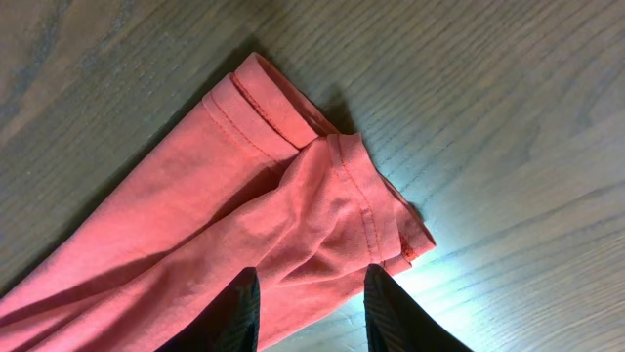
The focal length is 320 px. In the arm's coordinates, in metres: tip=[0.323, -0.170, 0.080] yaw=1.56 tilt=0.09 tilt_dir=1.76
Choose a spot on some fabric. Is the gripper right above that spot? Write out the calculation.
Fabric: at (259, 192)
Spot straight below the gripper: (297, 181)
Offset right in the picture ≈ -0.021 m
Offset up in the picture ≈ -0.012 m
Picture right, in the arm's axes = (cos(yaw), sin(yaw)) = (cos(1.56), sin(1.56)) = (0.011, 1.000)
Picture up, in the arm's axes = (-sin(yaw), cos(yaw)) = (-1.000, 0.011)
Move = offset right × picture right + offset up × picture up = -0.021 × (0.011, 1.000) + (-0.012) × (-1.000, 0.011) = (0.012, -0.021) m
New position = tip + move = (0.323, -0.170) + (0.012, -0.021) = (0.335, -0.191) m
Length of the move = √(0.012² + (-0.021)²) = 0.024 m
Lined up (within 0.02 m)? 0.024 ≥ 0.02, so no
